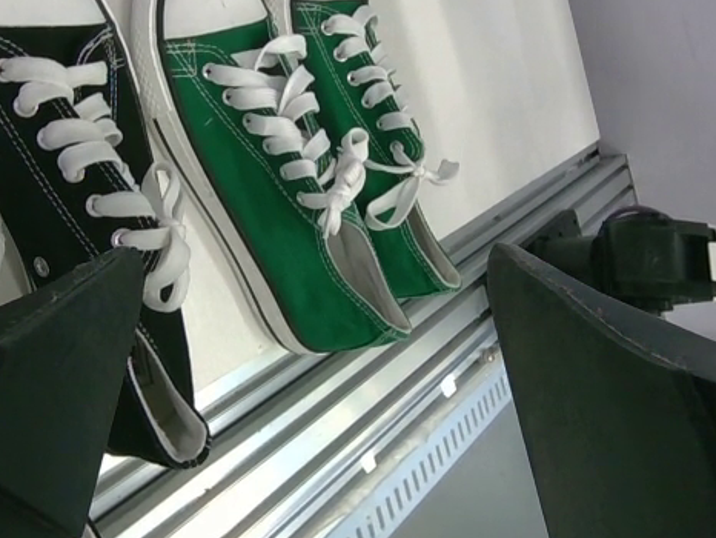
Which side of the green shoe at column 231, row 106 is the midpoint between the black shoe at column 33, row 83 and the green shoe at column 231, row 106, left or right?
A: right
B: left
B
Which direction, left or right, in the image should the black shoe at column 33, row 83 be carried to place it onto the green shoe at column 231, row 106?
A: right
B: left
A
